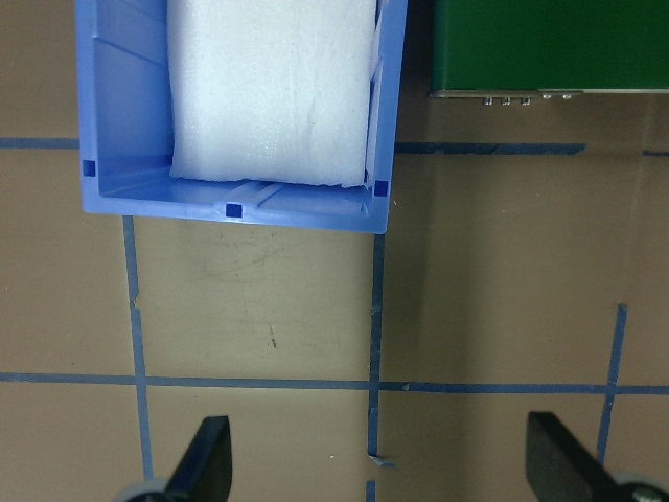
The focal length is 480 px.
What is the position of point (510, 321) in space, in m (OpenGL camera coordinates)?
(0.172, -0.068, -0.481)

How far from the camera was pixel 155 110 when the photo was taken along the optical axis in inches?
15.40

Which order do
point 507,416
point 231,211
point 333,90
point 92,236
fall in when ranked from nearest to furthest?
point 231,211 → point 333,90 → point 92,236 → point 507,416

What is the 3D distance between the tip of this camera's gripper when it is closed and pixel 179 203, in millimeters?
219

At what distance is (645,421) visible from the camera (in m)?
0.504

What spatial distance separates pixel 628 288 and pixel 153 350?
47.7 cm

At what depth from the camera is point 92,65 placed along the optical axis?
306 mm

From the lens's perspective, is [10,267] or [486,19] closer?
[486,19]

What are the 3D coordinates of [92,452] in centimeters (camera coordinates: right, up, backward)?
(-26.5, -21.6, -52.4)

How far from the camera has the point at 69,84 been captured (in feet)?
1.437

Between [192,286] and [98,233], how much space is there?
0.336ft

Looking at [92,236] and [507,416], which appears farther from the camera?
[507,416]

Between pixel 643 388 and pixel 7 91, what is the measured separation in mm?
681

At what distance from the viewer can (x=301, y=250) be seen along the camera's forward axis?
468mm

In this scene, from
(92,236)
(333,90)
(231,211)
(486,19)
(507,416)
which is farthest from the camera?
(507,416)

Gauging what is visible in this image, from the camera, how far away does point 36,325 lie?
492 mm

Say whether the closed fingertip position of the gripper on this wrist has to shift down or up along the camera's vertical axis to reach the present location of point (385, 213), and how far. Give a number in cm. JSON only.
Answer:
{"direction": "up", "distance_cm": 8.3}

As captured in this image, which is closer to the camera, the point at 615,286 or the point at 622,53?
the point at 622,53

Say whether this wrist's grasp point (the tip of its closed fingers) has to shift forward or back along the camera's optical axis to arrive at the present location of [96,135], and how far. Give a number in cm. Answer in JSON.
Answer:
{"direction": "forward", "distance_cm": 15.4}

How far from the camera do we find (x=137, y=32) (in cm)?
35.2

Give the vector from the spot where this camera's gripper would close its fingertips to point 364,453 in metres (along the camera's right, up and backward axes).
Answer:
(0.016, -0.156, -0.357)

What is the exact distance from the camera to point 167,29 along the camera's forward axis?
0.394m

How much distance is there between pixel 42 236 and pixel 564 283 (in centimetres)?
51.0

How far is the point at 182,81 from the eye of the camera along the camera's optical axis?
1.321 ft

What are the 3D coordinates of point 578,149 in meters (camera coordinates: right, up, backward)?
(0.220, 0.095, -0.443)

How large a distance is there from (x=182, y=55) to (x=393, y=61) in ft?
0.642

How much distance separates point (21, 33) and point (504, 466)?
0.632 meters
